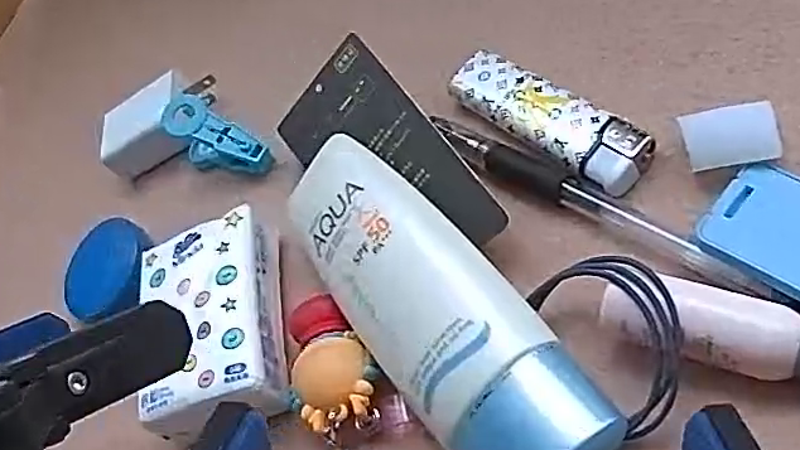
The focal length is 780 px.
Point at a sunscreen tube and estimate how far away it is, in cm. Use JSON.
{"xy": [443, 322], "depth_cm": 20.8}
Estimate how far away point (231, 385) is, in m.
0.236
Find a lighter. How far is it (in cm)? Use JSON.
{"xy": [549, 121], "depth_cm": 25.4}
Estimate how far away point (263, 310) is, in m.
0.255
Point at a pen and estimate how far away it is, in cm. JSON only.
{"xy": [594, 202], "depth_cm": 23.8}
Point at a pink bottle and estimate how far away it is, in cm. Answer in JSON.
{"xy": [722, 335], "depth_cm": 19.0}
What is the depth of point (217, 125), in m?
0.312
